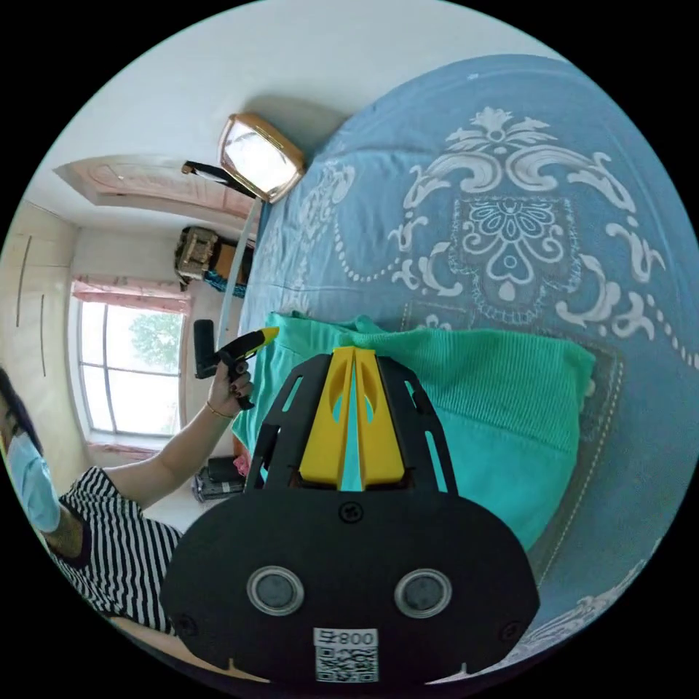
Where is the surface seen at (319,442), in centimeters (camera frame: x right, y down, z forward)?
(-1.2, 3.1, 6.8)

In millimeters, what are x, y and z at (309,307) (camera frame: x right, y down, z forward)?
(-82, -87, 375)

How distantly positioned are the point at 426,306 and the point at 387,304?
0.051 meters

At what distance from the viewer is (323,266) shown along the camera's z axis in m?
0.352

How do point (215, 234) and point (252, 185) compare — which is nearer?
point (252, 185)

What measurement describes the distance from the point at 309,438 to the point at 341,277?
0.915 ft

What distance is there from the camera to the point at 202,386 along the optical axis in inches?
109.70

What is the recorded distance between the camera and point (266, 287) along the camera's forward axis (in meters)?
0.640

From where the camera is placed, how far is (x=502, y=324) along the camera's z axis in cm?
13.2

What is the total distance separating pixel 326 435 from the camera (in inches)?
2.78

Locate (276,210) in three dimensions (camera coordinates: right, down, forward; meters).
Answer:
(-0.339, -0.632, 0.735)

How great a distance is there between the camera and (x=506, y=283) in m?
0.129

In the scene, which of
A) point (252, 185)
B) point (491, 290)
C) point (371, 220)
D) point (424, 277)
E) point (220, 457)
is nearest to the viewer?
point (491, 290)

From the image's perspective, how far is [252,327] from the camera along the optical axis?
726 mm

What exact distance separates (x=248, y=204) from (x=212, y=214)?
0.551 metres

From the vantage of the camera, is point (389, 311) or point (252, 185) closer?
point (389, 311)

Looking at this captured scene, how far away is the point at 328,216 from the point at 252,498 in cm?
45.7

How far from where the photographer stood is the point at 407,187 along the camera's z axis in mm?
210

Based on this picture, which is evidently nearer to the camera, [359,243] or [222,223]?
[359,243]

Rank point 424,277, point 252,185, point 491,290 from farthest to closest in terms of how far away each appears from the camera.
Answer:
point 252,185 > point 424,277 > point 491,290

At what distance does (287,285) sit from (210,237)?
2.076 m

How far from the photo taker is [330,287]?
0.325m

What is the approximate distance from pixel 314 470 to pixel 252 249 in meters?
2.659
